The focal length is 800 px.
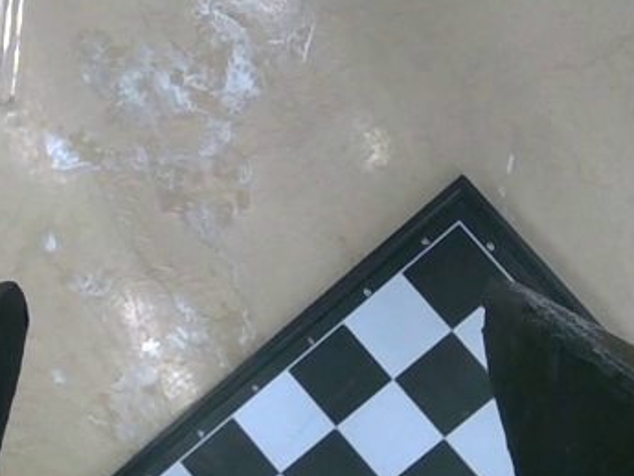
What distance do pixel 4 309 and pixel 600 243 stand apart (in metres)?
0.317

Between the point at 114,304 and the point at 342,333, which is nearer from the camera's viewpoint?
the point at 342,333

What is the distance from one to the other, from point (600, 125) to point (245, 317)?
0.640 feet

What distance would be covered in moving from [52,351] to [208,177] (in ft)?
0.412

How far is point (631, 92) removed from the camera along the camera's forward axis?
1.258 ft

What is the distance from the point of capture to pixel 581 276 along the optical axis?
1.282 ft

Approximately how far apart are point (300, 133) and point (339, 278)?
2.94 inches

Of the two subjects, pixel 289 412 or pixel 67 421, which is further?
pixel 67 421

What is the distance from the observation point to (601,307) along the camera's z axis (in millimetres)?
391

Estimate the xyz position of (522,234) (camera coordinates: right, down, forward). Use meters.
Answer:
(0.098, -0.002, 0.392)

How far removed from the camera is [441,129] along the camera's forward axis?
392 millimetres

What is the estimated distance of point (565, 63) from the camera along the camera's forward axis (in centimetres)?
38.5

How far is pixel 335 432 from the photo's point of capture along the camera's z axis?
0.386 meters

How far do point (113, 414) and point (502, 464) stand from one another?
19.6cm

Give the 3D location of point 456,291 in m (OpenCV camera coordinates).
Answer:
(0.064, 0.024, 0.376)

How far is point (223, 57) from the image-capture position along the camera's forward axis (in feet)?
1.310

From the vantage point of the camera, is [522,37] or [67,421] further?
[67,421]

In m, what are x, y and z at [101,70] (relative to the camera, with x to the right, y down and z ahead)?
(-0.112, -0.087, 0.405)

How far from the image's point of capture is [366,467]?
38.5 centimetres

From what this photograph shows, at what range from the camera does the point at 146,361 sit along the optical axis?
413 mm

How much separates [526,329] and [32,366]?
349 millimetres
